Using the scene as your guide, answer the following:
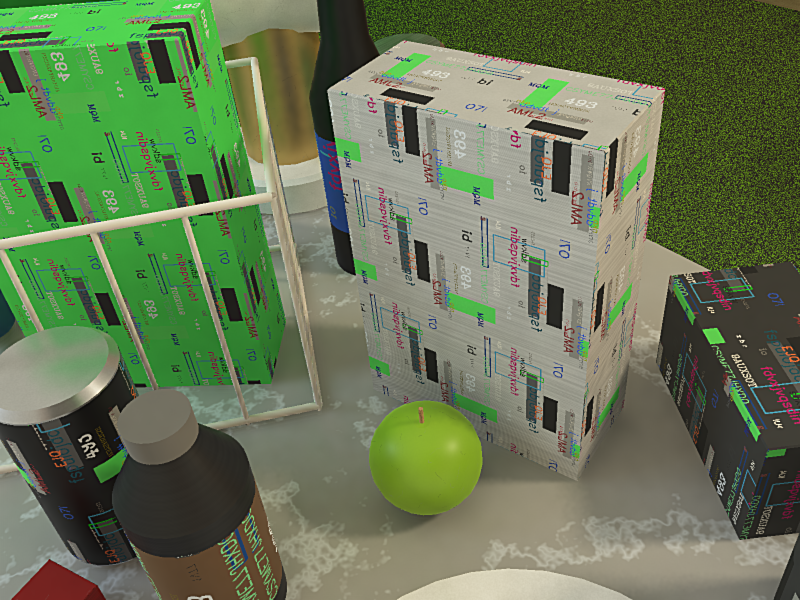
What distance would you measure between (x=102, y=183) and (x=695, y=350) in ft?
1.113

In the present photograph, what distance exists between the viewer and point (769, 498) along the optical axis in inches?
15.42

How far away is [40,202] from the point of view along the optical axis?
0.447 m

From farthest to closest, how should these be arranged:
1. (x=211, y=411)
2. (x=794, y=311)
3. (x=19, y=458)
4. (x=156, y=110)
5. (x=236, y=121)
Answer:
1. (x=211, y=411)
2. (x=236, y=121)
3. (x=794, y=311)
4. (x=156, y=110)
5. (x=19, y=458)

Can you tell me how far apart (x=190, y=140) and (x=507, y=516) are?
0.263 meters

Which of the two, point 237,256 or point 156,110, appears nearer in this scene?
point 156,110

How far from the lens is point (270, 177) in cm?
42.0

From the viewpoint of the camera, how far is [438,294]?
0.427 m

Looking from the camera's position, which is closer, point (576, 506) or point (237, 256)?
point (576, 506)

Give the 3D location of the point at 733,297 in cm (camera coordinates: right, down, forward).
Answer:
(18.8, -0.1, 45.0)

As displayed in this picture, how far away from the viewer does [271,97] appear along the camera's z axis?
2.127 ft

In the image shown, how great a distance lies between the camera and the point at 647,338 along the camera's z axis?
0.535 m

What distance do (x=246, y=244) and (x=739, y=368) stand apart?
0.286 m

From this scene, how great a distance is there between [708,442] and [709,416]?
0.054 ft

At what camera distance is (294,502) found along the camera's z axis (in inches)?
17.98

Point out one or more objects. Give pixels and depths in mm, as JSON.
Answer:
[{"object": "box", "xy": [740, 387], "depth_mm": 398}]

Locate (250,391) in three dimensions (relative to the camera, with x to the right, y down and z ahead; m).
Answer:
(-0.099, 0.061, 0.529)

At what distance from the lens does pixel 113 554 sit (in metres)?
0.425
